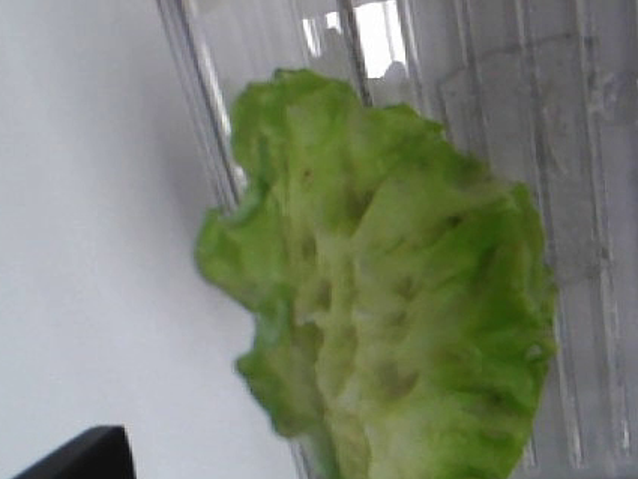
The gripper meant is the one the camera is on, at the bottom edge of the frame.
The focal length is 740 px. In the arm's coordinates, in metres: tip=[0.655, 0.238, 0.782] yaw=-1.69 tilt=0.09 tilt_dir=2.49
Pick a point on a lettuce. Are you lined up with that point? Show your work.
Lettuce: at (382, 259)
Spot straight below the gripper: (411, 375)
Error right in the picture: about -0.006 m
Error up in the picture: about 0.025 m
Picture right, in the arm's axes = (cos(yaw), sin(yaw)) = (cos(-1.69), sin(-1.69)) = (-0.119, -0.993)
Picture up, in the arm's axes = (-sin(yaw), cos(yaw)) = (0.993, -0.119)
Move = error right * picture right + error up * picture up = -0.006 * (-0.119, -0.993) + 0.025 * (0.993, -0.119) = (0.026, 0.003) m
New position = tip + move = (0.655, 0.238) + (0.026, 0.003) = (0.681, 0.241) m
Length of the move = sqrt(0.026^2 + 0.003^2) = 0.026 m
Lined up (within 0.02 m)? 0.026 >= 0.02, so no
